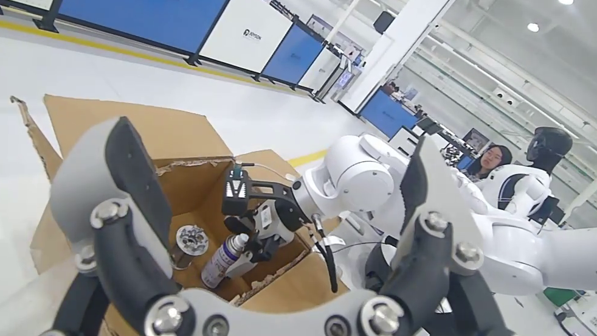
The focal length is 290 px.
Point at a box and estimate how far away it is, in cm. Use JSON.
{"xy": [190, 157], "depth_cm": 50.2}
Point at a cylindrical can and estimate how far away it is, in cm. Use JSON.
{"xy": [190, 237], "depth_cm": 49.6}
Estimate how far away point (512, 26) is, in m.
8.451
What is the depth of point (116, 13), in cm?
240.6
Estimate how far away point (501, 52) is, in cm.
865.9
